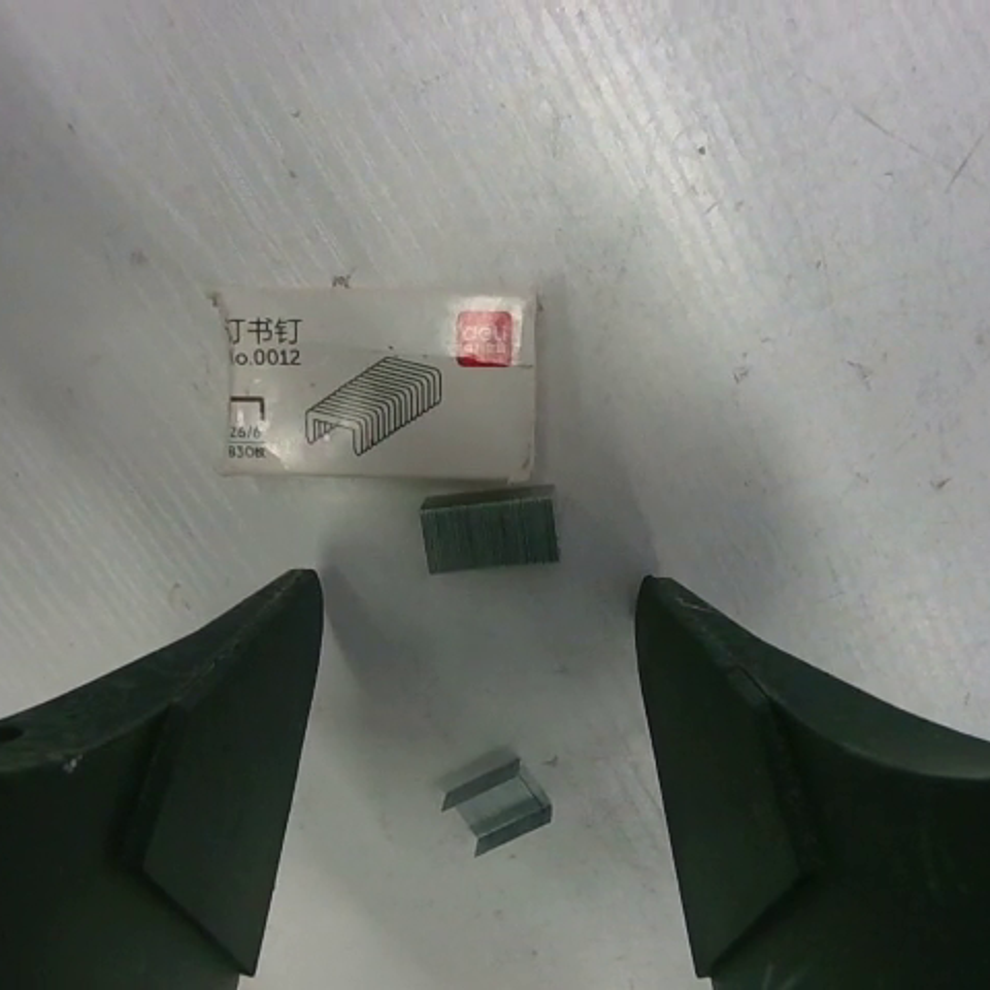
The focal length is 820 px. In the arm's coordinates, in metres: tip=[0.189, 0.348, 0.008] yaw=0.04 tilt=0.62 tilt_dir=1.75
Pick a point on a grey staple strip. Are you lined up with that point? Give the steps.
Grey staple strip: pixel (504, 526)
Spot straight below the gripper: (479, 585)
Gap right in the picture: about 0.005 m
Gap up in the picture: about 0.014 m
Picture right, in the arm's axes = (cos(yaw), sin(yaw)) = (cos(0.04), sin(0.04)) = (0.999, 0.040)
Picture up, in the arm's axes = (-sin(yaw), cos(yaw)) = (-0.040, 0.999)
Move = gap right * picture right + gap up * picture up = 0.005 * (0.999, 0.040) + 0.014 * (-0.040, 0.999) = (0.004, 0.014) m
Target = tip + move = (0.189, 0.348) + (0.004, 0.014) = (0.193, 0.362) m
Length of the move = sqrt(0.004^2 + 0.014^2) = 0.015 m
Lined up (within 0.02 m)? 0.015 < 0.02, so yes
